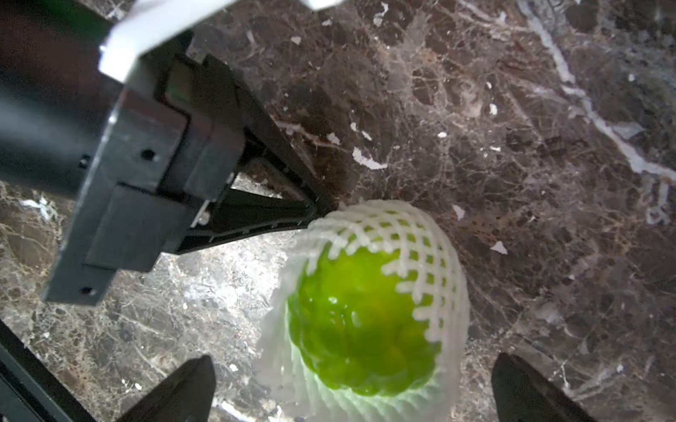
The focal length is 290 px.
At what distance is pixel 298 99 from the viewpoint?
17.3cm

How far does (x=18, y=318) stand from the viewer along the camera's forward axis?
215mm

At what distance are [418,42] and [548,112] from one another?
0.08 metres

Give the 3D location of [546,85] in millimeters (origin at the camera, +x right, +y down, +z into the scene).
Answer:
(110, -62, 147)

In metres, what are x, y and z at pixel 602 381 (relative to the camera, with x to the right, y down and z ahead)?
(0.139, 0.084, 0.147)

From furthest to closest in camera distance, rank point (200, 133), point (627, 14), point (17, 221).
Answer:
point (17, 221) > point (627, 14) > point (200, 133)

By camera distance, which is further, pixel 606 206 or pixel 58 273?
pixel 606 206

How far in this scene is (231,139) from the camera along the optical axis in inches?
3.14

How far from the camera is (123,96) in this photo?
0.07 metres

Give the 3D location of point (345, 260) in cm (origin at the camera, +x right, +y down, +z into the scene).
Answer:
(0.3, 1.6, 10.3)

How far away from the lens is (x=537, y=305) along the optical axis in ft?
0.50

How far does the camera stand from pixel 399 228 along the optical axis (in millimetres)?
114

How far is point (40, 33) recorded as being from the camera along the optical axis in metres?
0.08

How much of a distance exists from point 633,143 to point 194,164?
20.0cm

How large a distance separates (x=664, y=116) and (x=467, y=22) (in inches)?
4.23

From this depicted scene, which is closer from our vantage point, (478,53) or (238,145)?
(238,145)

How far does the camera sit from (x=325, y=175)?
171mm

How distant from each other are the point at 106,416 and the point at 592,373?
303mm

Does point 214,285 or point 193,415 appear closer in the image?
point 193,415

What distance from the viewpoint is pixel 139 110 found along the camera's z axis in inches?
2.61

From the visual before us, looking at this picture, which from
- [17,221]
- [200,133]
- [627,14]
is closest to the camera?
[200,133]

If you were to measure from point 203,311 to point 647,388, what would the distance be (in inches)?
9.88

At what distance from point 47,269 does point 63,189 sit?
0.582ft
